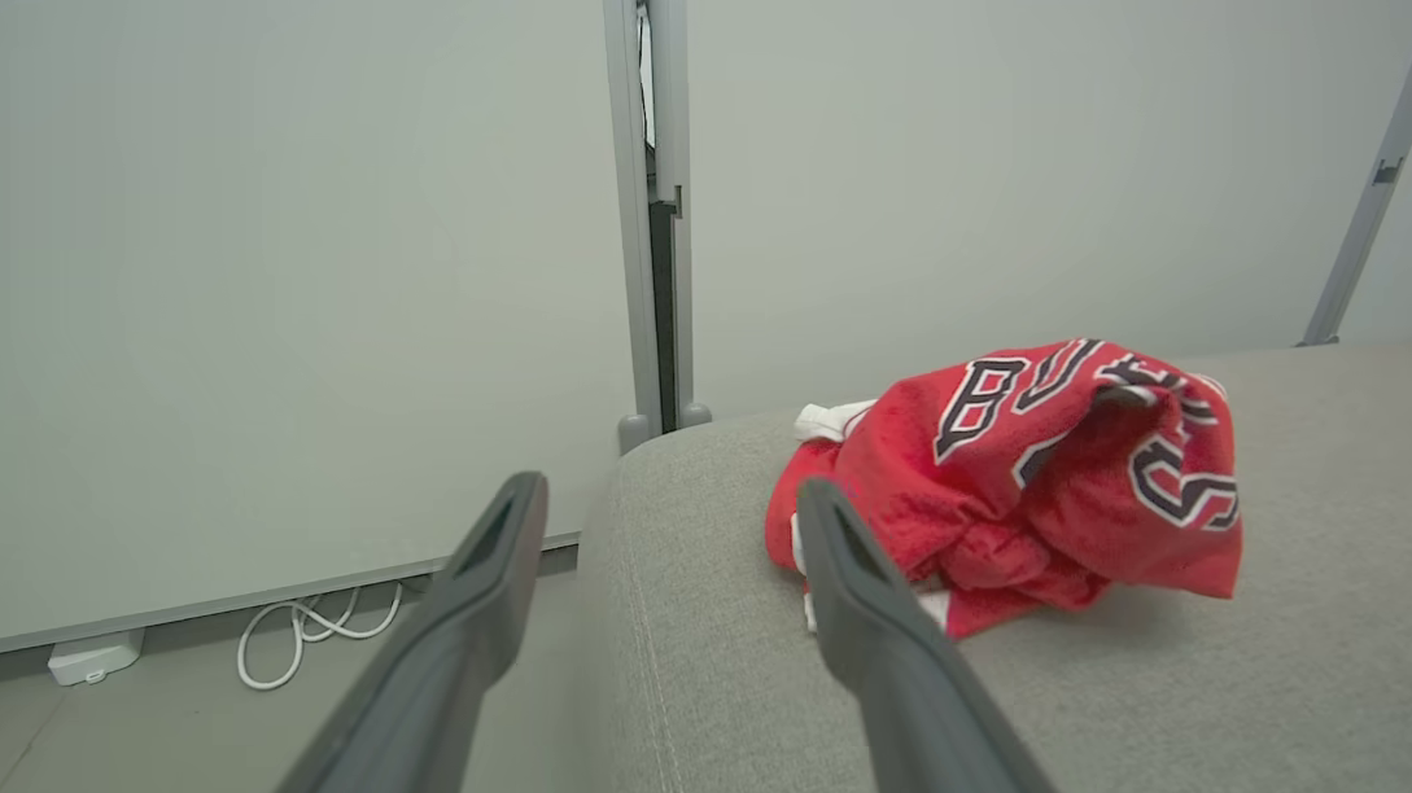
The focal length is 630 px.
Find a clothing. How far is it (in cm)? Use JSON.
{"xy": [1019, 480], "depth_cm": 24.5}
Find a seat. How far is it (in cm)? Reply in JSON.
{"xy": [1214, 750], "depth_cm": 22.6}
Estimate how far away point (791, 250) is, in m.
0.728
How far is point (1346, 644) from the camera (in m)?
0.260
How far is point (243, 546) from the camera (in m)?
0.737
